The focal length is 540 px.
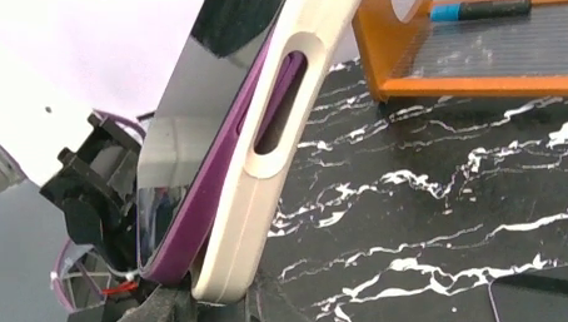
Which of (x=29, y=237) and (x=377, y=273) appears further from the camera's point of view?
(x=29, y=237)

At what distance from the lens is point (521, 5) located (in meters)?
0.630

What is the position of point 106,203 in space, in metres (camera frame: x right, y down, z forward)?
(-0.145, 0.035, 0.435)

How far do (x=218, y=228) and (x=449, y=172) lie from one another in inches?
16.44

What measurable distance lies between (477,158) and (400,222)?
0.096m

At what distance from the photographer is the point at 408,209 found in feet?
1.552

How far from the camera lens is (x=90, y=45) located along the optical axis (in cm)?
69.7

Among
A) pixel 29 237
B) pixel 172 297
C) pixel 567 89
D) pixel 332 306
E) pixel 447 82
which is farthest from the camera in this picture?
pixel 29 237

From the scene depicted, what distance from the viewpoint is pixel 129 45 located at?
0.702 m

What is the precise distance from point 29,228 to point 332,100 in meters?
0.404

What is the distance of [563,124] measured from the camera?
1.626 ft

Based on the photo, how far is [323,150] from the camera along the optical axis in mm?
581

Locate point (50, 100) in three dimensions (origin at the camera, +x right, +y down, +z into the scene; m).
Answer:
(-0.188, -0.048, 0.429)

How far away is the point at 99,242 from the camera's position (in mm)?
456

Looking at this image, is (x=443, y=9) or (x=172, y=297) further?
(x=443, y=9)

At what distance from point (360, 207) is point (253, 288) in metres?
0.389

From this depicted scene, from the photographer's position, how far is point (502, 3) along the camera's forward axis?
63.7 centimetres

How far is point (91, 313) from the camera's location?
0.496 m

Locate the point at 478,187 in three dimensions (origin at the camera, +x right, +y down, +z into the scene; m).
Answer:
(0.163, 0.023, 0.468)

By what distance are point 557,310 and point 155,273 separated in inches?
12.42

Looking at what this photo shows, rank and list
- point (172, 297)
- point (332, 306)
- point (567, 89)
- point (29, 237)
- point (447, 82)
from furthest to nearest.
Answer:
point (29, 237) → point (447, 82) → point (567, 89) → point (332, 306) → point (172, 297)

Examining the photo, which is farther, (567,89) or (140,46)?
(140,46)

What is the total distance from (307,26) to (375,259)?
1.214 feet
